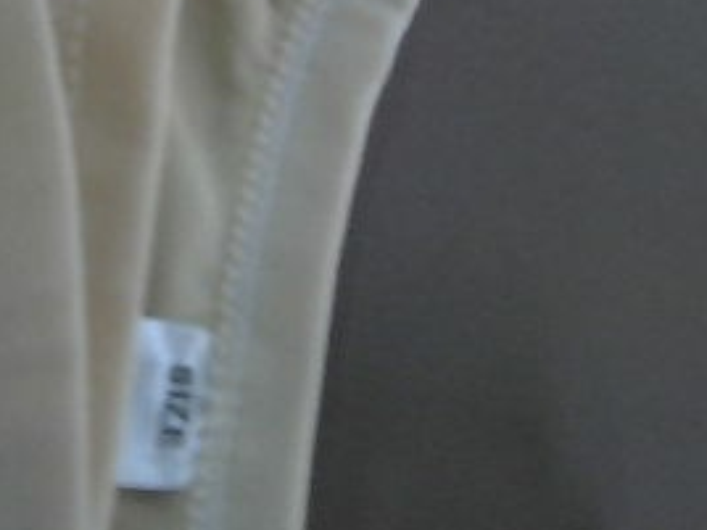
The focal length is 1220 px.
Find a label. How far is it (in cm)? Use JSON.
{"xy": [172, 352], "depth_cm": 15.3}
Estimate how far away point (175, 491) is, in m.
0.15
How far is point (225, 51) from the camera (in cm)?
16.5
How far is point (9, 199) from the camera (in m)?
0.14
